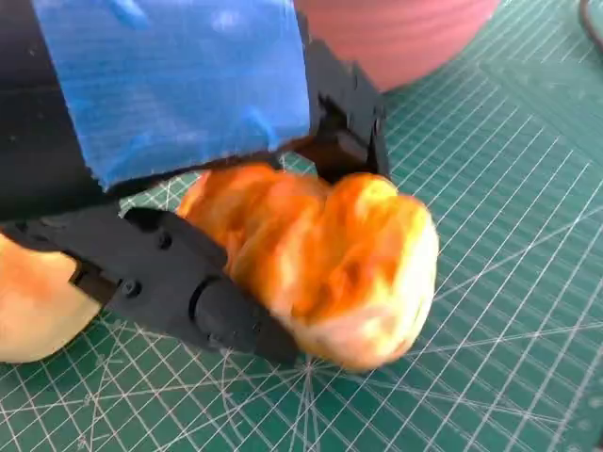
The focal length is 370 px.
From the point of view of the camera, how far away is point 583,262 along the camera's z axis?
16.0cm

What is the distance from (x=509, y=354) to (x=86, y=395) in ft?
0.558

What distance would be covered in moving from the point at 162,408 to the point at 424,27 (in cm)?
20.5

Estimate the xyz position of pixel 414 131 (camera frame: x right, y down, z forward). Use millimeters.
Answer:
(70, -60, 227)

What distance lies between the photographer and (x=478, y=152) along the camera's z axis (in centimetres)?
20.9

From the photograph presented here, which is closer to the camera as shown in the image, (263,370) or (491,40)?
(263,370)

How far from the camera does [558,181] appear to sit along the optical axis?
0.189 metres

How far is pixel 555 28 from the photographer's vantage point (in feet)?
0.914

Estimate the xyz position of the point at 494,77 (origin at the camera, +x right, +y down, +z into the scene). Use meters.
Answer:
(0.133, -0.103, 0.250)

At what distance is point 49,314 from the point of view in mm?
147

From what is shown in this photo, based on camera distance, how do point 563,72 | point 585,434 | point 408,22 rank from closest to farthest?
point 585,434 < point 408,22 < point 563,72

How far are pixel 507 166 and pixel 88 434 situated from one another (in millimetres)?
233

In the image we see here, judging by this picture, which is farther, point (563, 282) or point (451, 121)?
point (451, 121)

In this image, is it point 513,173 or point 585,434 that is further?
point 513,173

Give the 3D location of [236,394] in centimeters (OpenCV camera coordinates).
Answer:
(-2.5, 6.5, 14.4)

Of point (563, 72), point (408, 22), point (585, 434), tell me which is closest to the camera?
point (585, 434)

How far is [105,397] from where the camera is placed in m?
0.150

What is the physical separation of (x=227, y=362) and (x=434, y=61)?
188 millimetres

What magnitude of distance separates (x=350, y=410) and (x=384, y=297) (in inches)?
2.35

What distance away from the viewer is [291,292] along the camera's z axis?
0.108 m

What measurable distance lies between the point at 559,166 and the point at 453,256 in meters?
0.086

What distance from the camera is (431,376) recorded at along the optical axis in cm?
13.9

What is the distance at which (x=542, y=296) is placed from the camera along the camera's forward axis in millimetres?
153
